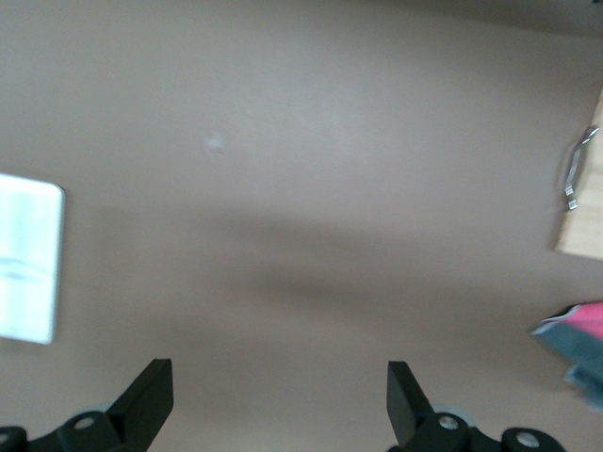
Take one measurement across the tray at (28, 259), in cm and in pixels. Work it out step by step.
True size ≈ 24.4 cm
Edge pixels: (32, 180), (32, 342)
Apparent size = 342 - 180 = 162 px
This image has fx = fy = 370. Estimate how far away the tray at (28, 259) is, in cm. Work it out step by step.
Distance from the camera = focal length · true size / apparent size = 370 · 24.4 / 162 = 55.7 cm
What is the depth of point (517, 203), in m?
0.515
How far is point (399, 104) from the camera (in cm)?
49.3
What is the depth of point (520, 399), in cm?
56.5
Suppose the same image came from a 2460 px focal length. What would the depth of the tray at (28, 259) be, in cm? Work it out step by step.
Distance from the camera = focal length · true size / apparent size = 2460 · 24.4 / 162 = 370.5 cm
